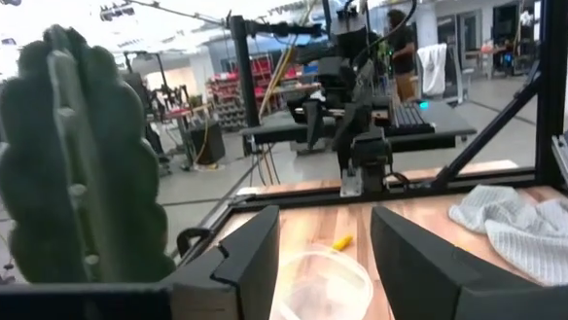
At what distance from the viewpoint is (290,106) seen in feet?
1.864

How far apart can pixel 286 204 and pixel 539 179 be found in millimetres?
572

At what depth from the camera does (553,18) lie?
1.826 feet

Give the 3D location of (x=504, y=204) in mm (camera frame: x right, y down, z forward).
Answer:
(416, 84, 572)

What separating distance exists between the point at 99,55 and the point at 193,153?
4015mm

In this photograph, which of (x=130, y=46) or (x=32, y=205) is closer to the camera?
(x=32, y=205)

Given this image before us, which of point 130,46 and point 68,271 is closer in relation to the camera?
point 68,271

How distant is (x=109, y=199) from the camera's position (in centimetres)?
17.3

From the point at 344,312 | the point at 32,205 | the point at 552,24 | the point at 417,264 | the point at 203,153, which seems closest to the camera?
the point at 417,264

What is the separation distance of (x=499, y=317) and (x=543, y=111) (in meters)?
0.766

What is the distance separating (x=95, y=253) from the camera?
0.159 metres

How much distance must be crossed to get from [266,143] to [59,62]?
1.047 metres

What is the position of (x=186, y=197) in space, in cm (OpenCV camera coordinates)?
(-98.8, 38.4, 322.5)

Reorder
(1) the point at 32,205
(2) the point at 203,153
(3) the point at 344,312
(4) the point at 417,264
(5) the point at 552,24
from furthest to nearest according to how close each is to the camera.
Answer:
(2) the point at 203,153, (5) the point at 552,24, (3) the point at 344,312, (1) the point at 32,205, (4) the point at 417,264

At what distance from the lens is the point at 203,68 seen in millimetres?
4511

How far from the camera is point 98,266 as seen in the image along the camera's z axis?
6.27 inches

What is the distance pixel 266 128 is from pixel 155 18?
4.000 metres

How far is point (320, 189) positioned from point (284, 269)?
32.7 centimetres

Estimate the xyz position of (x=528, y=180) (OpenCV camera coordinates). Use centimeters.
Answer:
(53.8, 4.5, 66.3)

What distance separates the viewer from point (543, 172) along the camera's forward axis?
2.120ft

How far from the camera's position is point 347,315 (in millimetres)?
417

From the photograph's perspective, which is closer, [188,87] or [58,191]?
[58,191]

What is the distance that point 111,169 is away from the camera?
0.173 m
